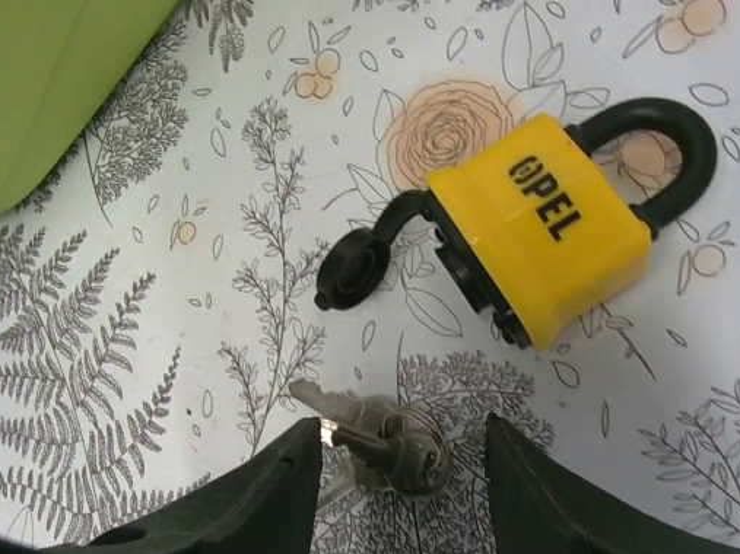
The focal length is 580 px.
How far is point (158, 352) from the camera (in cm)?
19.2
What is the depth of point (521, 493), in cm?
10.1
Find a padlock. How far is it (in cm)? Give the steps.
Location: (539, 233)
Endpoints: (470, 158), (585, 311)
Span in pixels = sqrt((585 - 470)^2 + (311 - 158)^2) = 191 px
Real span: about 4.5 cm
Depth = focal length * real span / span in pixels = 580 * 4.5 / 191 = 13.7 cm
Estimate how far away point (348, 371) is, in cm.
16.9
